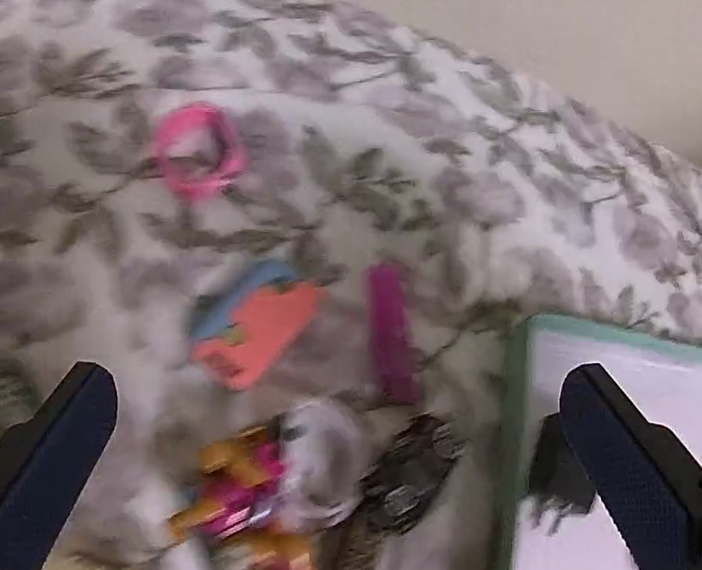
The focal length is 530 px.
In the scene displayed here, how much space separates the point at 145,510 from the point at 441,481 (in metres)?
0.141

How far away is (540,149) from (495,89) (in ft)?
0.213

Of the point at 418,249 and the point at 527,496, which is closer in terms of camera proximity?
the point at 527,496

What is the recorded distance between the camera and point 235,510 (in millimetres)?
198

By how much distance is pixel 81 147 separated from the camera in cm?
29.2

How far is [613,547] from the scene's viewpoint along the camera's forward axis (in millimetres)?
273

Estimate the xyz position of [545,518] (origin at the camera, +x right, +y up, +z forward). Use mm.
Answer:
(111, -137, 272)

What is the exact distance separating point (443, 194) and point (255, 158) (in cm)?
12.6

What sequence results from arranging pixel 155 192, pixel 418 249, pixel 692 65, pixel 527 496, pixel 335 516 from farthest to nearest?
pixel 692 65
pixel 418 249
pixel 155 192
pixel 527 496
pixel 335 516

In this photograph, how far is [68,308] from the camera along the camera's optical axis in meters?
0.254

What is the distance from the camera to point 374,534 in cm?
23.4

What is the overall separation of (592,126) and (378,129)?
0.215 m

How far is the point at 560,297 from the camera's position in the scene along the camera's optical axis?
1.115 ft

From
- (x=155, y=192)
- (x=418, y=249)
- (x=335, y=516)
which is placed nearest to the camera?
(x=335, y=516)

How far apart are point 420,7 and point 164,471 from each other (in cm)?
40.1

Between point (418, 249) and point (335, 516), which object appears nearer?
point (335, 516)

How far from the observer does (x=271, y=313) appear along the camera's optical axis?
265 millimetres

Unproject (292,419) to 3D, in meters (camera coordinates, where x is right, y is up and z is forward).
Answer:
(-0.026, -0.061, 0.235)

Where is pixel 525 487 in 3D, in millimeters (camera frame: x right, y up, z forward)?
(96, -114, 268)

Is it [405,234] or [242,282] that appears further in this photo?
[405,234]

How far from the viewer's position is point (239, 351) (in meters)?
0.252

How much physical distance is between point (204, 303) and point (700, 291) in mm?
391

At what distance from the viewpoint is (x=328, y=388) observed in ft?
0.909
